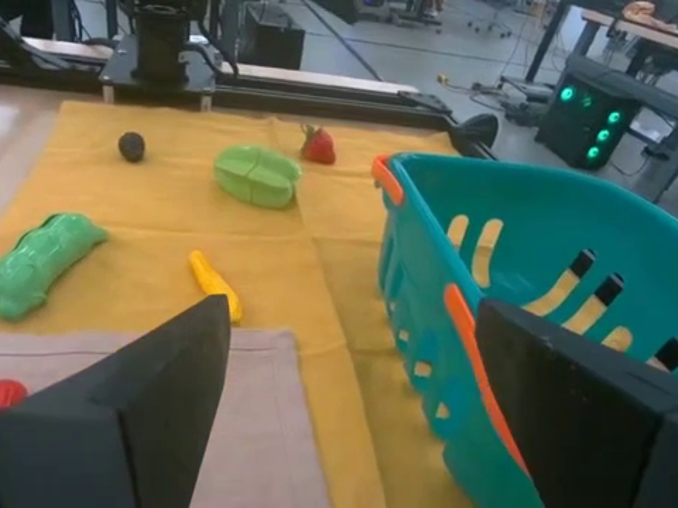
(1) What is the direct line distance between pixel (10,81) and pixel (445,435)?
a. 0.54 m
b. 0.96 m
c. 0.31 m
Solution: a
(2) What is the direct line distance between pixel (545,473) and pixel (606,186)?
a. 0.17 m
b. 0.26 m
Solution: b
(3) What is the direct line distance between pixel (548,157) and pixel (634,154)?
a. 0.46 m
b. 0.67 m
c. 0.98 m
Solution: b
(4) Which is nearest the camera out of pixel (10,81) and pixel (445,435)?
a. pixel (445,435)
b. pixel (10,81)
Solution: a
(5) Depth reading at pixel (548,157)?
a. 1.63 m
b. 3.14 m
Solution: b
